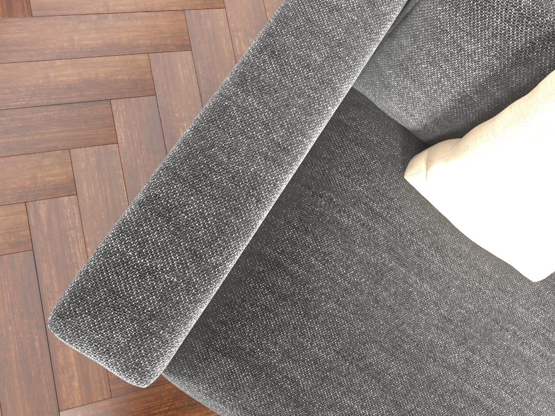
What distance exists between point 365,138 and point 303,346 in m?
0.53

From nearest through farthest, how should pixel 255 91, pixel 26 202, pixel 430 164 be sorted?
pixel 255 91
pixel 430 164
pixel 26 202

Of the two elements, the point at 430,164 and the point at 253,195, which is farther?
the point at 430,164

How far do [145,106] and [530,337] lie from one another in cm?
126

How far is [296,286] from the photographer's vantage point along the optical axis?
43.4 inches

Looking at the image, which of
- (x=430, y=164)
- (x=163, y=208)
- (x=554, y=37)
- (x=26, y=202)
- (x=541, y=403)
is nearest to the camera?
(x=163, y=208)

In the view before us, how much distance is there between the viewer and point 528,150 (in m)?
0.93

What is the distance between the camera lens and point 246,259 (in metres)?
1.10

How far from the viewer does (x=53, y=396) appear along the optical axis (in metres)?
1.29

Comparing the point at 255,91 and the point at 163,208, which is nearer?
the point at 163,208

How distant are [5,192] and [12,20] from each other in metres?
0.50

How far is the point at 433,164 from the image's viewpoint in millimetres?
1118

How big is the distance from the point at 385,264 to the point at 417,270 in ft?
0.30

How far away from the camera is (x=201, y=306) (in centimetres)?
79

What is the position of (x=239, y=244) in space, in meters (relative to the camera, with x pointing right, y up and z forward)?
(-0.07, -0.04, 0.82)

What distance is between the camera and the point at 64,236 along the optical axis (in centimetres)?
134

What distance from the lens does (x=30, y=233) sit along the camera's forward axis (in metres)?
1.32

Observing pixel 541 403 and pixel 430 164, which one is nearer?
pixel 430 164

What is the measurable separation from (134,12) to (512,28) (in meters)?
1.08

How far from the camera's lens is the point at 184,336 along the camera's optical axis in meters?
0.79

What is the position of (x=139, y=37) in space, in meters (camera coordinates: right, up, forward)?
(-0.42, 0.56, 1.47)

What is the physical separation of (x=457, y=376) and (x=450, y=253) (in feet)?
0.99

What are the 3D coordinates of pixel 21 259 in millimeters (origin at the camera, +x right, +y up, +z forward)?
(-695, -112, 1307)
